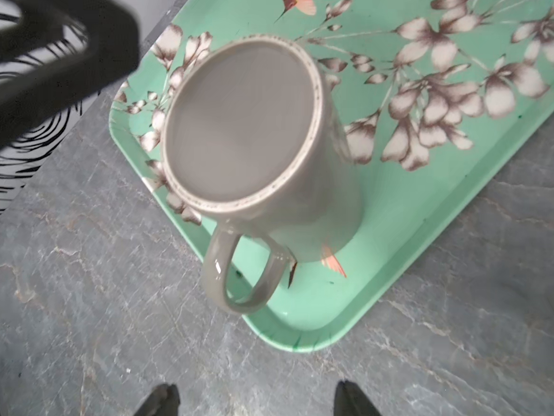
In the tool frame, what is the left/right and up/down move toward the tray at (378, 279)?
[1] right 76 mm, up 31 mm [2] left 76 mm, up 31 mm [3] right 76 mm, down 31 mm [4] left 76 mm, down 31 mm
3
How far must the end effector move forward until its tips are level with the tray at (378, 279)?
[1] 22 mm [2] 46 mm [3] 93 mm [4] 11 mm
3
